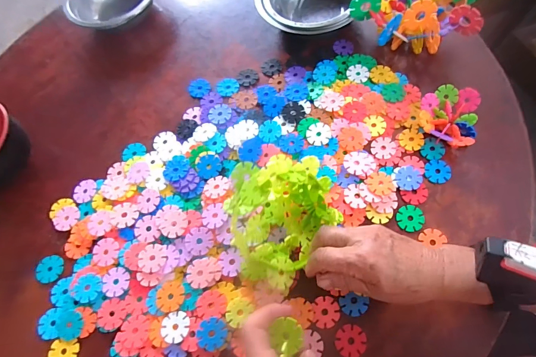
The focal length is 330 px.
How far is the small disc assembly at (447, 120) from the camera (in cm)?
42.4
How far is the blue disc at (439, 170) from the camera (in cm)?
41.6
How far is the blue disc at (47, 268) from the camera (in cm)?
40.3
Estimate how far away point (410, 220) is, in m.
0.396
